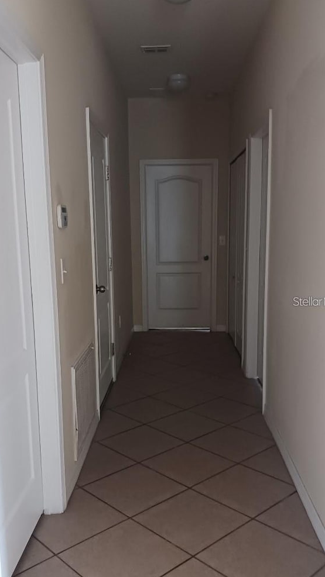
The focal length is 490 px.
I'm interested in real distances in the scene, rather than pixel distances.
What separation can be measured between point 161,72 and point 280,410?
131 inches

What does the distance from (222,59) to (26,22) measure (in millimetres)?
2813

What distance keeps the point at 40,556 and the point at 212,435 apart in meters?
1.41

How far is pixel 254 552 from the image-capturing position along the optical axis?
2.03 m

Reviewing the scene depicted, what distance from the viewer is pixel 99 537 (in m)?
2.14

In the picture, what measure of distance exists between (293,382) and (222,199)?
353 centimetres

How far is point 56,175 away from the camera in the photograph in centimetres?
231

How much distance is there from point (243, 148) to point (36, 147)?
9.15 ft

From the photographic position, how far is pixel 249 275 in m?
4.16

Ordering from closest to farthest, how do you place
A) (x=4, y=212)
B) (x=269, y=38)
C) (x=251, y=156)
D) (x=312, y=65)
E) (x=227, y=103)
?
(x=4, y=212), (x=312, y=65), (x=269, y=38), (x=251, y=156), (x=227, y=103)

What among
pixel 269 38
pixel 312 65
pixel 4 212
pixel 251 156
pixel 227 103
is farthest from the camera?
pixel 227 103

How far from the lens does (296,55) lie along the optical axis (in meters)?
2.57

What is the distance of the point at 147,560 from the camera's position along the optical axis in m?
1.99

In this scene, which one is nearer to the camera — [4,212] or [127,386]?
[4,212]

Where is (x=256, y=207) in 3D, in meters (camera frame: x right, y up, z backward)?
(0.77, 0.67, -4.05)

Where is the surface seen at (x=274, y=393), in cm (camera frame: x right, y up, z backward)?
(72, -67, -311)

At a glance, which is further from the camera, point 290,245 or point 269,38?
point 269,38

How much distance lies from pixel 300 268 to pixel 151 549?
4.86 ft

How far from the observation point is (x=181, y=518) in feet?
7.46

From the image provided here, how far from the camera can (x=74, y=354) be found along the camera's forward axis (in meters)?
2.62

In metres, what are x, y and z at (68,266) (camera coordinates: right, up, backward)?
(-0.48, 0.11, -2.52)

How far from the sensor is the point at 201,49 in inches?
160

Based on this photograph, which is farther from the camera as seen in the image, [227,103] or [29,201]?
[227,103]
